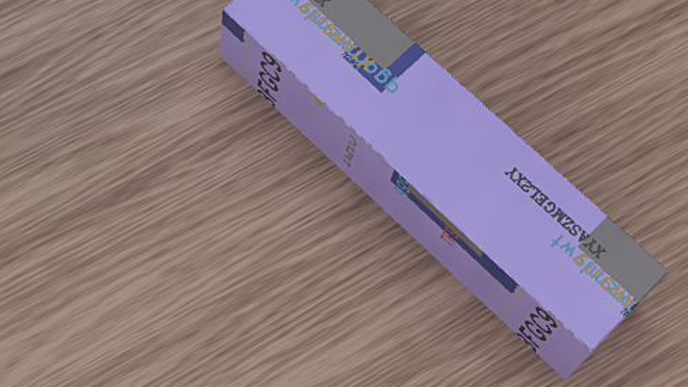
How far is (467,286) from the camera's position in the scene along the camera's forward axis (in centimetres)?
64.0

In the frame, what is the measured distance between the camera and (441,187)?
2.007 feet

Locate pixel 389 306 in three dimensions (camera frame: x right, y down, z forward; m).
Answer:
(0.019, 0.046, 0.636)

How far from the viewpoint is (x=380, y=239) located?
64.7 cm

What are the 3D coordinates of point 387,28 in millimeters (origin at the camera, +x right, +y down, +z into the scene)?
(18, -67, 635)

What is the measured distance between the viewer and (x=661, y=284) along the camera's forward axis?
65.3 centimetres

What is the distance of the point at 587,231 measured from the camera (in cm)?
61.2

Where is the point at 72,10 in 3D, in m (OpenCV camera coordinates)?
(-0.118, -0.080, 0.670)

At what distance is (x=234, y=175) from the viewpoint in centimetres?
65.0

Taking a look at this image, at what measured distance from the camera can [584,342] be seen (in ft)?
1.951

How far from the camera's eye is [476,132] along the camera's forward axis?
62.2 centimetres

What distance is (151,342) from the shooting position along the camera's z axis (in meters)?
0.619
